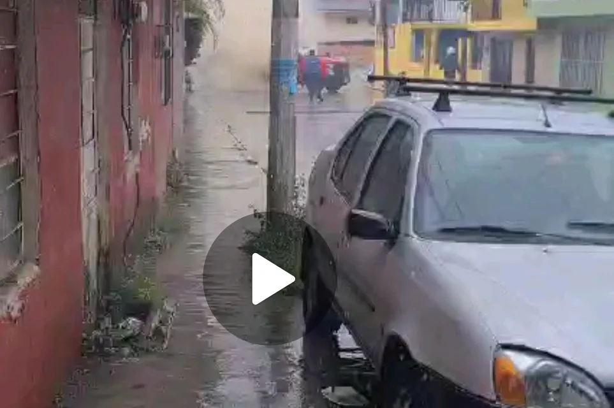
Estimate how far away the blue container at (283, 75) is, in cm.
1010.2
